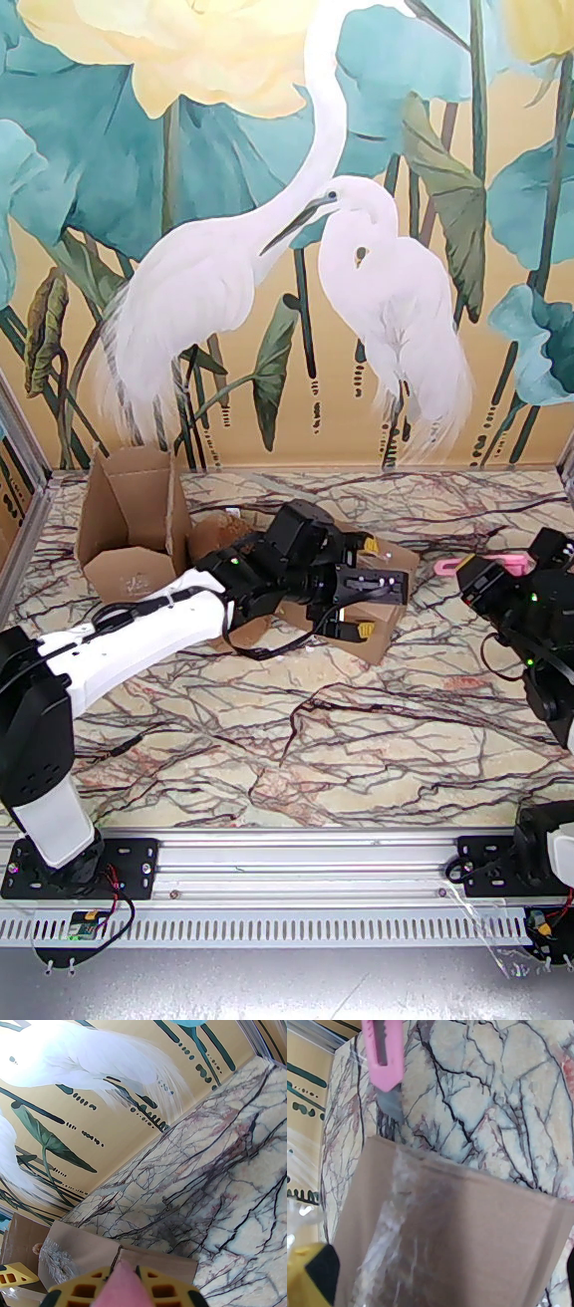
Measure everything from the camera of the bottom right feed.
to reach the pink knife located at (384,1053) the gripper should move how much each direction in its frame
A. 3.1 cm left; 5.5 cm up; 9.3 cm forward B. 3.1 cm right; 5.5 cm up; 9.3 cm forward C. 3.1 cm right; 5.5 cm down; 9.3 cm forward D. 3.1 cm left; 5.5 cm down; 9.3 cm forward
A
